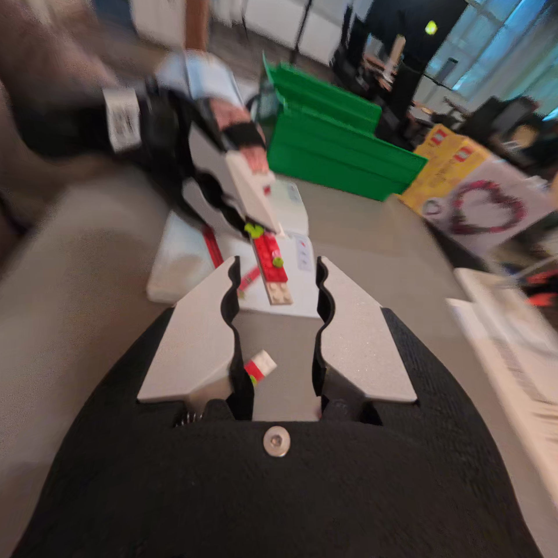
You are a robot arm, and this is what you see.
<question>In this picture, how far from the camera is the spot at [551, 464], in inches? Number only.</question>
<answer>10.1</answer>
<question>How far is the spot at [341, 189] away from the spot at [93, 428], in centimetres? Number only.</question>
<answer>46.6</answer>
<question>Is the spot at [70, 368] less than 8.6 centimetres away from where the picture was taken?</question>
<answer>No</answer>
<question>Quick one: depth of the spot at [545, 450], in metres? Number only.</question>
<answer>0.267</answer>
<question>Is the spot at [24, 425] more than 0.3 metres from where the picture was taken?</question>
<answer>No</answer>
